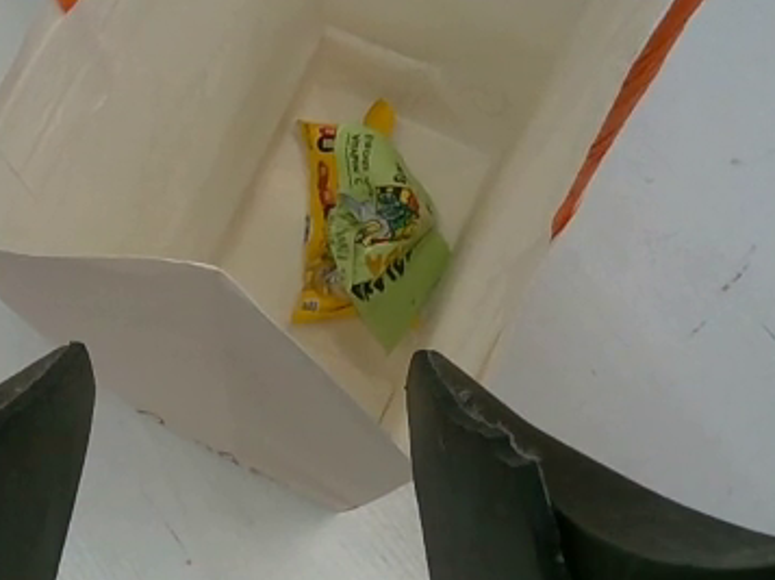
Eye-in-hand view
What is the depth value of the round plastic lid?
I can't spot any round plastic lid.
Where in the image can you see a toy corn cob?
I don't see any toy corn cob in this image.
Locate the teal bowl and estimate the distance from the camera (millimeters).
I don't see any teal bowl in this image.
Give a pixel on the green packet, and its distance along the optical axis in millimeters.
(x=367, y=231), 401 millimeters
